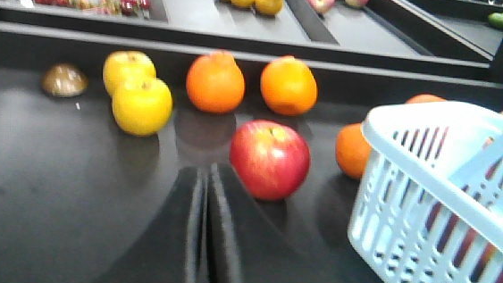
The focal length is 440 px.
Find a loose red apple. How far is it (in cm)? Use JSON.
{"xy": [270, 160], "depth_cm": 55.4}
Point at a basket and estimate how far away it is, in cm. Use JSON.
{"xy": [405, 220], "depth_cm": 44.7}
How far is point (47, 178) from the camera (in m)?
0.55
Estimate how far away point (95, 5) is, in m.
1.14
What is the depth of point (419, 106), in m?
0.52
